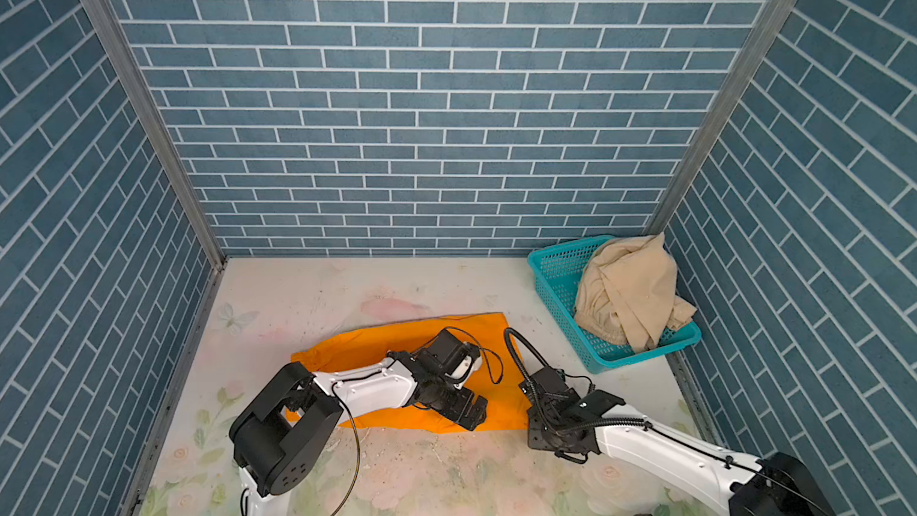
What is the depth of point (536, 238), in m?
1.238
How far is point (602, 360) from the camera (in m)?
0.911
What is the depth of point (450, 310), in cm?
113.3
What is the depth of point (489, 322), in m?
1.085
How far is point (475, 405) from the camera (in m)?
0.831
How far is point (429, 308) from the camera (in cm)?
113.9
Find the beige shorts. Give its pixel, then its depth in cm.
(627, 288), 102.3 cm
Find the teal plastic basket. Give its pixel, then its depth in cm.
(556, 269), 116.7 cm
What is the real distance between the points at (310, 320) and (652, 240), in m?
0.834
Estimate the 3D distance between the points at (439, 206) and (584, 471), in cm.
69.8
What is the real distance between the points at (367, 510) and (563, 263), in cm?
76.0
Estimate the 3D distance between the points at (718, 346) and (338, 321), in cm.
86.3
